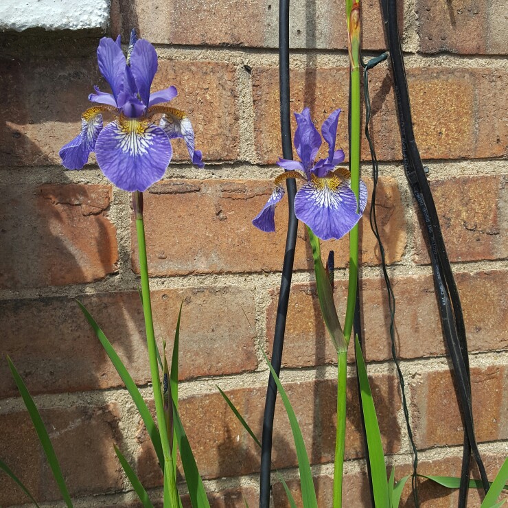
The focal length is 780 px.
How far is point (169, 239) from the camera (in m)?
0.712
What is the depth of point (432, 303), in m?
0.760
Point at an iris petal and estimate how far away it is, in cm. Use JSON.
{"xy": [133, 154], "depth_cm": 48.2}
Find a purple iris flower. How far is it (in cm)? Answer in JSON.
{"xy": [132, 121], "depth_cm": 50.3}
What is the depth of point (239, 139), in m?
0.719
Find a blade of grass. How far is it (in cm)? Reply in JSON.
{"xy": [175, 375], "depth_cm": 58.8}
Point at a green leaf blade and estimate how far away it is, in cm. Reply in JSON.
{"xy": [128, 385], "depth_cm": 56.3}
